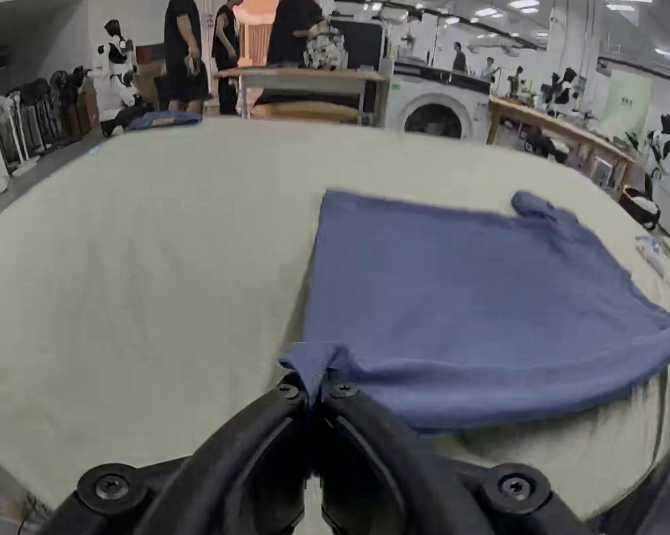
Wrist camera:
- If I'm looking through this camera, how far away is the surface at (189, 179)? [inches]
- ~19 in
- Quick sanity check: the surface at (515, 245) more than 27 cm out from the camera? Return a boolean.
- True
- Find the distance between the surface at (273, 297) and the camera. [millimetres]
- ~313 mm
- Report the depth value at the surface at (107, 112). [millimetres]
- ~2384 mm
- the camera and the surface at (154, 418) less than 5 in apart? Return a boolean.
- False
